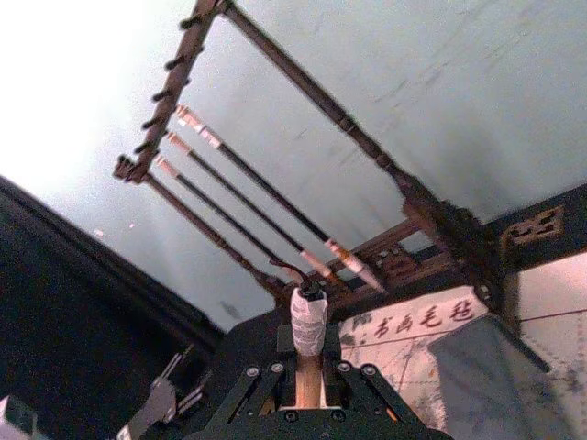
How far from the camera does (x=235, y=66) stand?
414 mm

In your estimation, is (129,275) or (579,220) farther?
(129,275)

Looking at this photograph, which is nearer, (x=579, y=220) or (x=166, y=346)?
(x=579, y=220)

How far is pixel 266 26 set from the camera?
1.186 ft

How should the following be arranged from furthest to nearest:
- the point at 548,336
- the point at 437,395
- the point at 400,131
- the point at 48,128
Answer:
the point at 48,128
the point at 400,131
the point at 437,395
the point at 548,336

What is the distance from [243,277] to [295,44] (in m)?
0.512

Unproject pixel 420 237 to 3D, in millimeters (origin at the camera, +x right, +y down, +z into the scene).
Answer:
(162, 22, 451)

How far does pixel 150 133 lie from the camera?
0.370 meters

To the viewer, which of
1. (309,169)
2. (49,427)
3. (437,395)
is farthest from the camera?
(49,427)

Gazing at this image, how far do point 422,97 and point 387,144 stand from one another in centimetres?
6.5

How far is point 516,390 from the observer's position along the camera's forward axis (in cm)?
17.7

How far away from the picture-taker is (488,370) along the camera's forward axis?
0.645 ft

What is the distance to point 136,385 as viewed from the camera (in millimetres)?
921

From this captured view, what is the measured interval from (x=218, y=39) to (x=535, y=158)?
345 mm

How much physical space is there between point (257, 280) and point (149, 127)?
0.222 m

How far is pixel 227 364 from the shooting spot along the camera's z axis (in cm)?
80.2

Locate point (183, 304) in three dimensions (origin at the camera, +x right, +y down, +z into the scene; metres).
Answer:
(-0.299, 0.235, 1.004)

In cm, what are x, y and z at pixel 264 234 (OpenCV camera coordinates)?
(-4.5, 2.4, 61.6)

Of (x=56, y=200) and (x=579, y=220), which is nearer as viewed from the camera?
(x=579, y=220)

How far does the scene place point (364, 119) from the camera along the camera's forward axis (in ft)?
1.269

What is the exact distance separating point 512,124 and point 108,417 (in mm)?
1027

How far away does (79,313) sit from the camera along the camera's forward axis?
0.922 m

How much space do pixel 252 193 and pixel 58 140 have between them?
445mm
